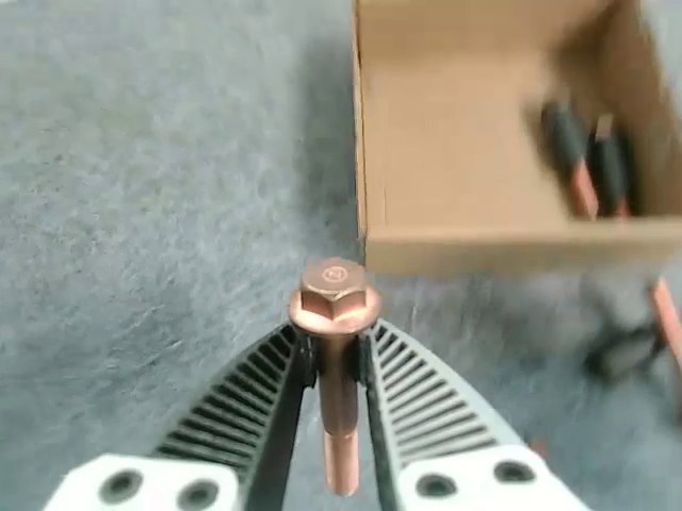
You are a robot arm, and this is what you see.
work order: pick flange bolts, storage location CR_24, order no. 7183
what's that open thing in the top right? a cardboard box
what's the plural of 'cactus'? cacti, or cactuses
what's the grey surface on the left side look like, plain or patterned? it's mottled, with lighter and darker grey speckles all over.
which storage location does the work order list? CR_24
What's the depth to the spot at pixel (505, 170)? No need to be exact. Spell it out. two hundred eighty-three millimetres
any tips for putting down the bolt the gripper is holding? lower it until it's supported before opening the fingers, so it doesn't drop or roll off.
